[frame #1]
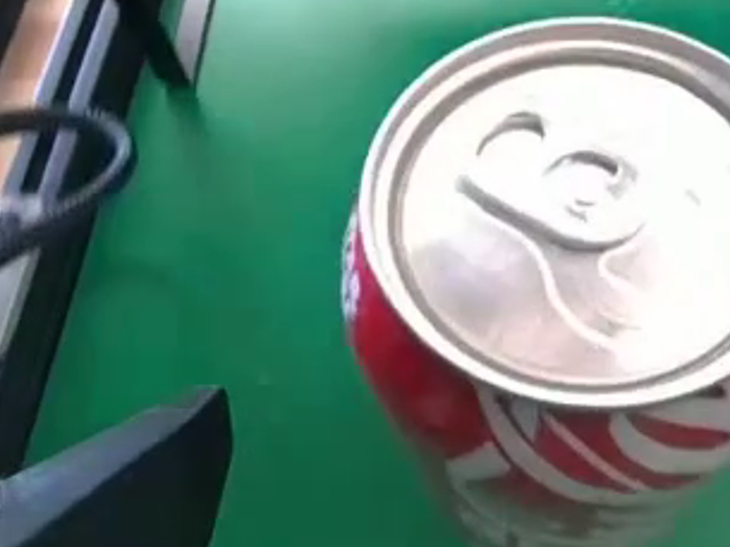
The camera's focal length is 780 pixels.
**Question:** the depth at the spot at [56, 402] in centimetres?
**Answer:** About 23.0 cm

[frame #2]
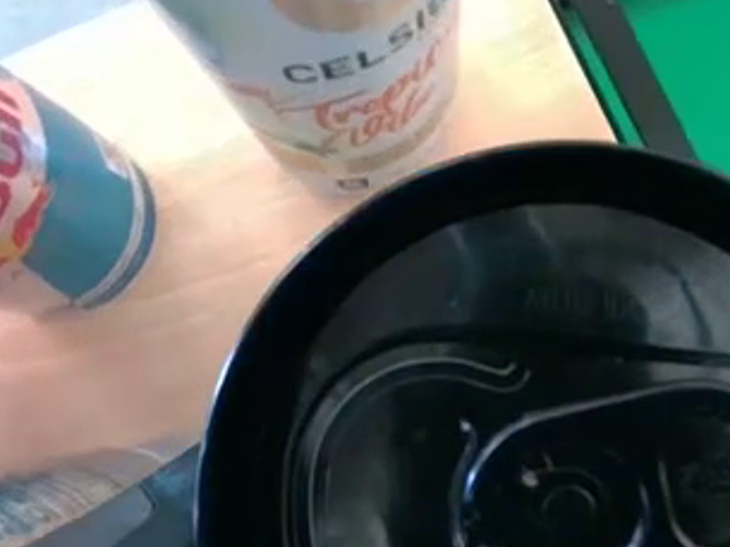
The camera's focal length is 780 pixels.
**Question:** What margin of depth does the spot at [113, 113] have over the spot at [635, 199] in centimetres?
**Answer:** About 15.6 cm

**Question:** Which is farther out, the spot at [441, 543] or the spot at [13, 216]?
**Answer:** The spot at [13, 216]

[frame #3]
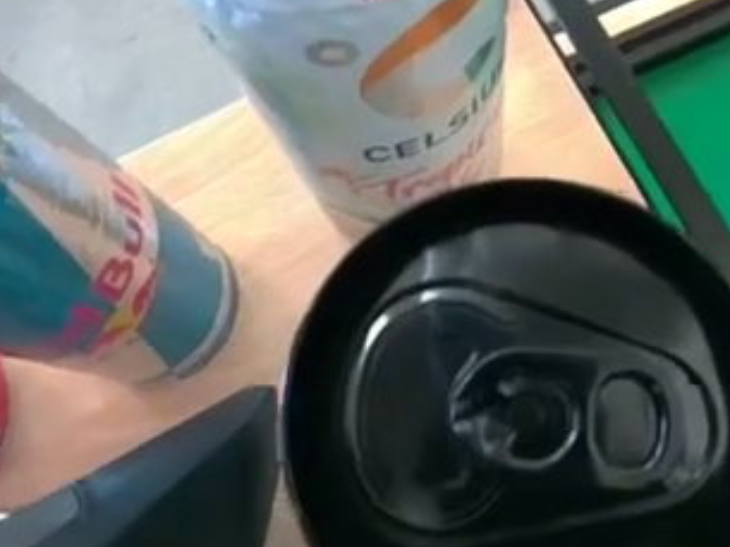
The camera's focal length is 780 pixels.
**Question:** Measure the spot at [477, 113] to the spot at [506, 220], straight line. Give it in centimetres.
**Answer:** About 6.5 cm

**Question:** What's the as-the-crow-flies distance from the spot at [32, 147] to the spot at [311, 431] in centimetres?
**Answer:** About 8.2 cm

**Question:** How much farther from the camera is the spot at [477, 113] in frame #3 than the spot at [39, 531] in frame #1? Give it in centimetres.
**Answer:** 9.2 cm

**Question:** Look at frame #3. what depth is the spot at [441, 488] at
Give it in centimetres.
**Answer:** About 9.2 cm

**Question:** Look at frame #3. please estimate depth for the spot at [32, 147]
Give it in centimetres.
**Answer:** About 14.5 cm

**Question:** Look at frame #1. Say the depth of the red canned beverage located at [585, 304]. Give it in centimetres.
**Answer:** About 8.5 cm

